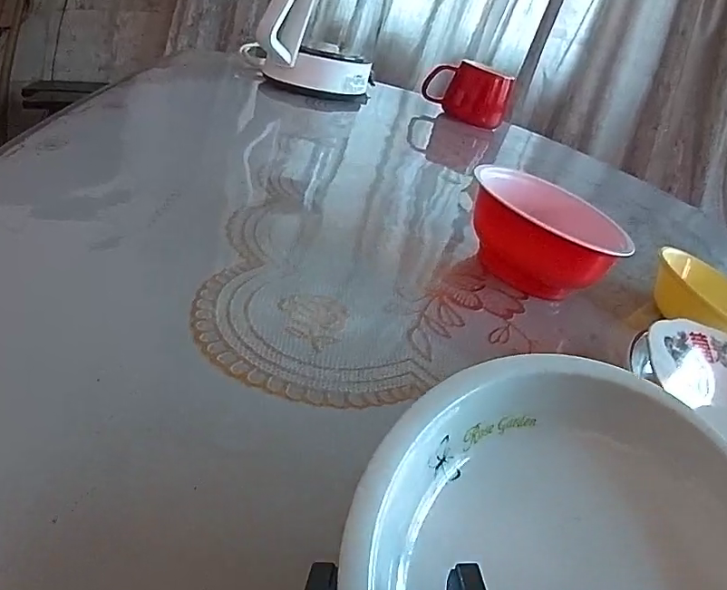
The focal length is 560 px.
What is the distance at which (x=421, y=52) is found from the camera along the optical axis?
1773mm

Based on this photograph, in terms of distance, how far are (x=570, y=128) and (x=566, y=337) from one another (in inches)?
68.98

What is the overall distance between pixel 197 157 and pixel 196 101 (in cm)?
16.9

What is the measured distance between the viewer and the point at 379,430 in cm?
20.8

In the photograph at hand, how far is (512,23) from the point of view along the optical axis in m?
1.72

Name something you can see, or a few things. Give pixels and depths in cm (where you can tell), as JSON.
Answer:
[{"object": "kettle", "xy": [321, 35], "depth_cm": 62.7}, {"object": "yellow bowl", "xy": [711, 293]}, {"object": "red bowl", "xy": [547, 244], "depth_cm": 31.2}, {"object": "red mug", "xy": [475, 94], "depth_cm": 73.9}]

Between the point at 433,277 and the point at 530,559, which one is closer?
the point at 530,559

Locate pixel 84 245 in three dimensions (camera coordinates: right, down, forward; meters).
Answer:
(-0.144, -0.033, 0.265)

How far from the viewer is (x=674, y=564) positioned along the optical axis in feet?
0.46

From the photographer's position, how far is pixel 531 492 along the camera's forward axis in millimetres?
148

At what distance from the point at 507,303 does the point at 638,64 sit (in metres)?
1.78

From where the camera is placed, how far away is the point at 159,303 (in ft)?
0.79

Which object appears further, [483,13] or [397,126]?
[483,13]

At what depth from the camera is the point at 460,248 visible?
37.5cm

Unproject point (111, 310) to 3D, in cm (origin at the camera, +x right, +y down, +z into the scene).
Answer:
(-10.9, 0.2, 22.7)

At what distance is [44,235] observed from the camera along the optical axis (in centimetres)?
26.6

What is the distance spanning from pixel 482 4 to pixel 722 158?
973mm

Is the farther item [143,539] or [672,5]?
[672,5]
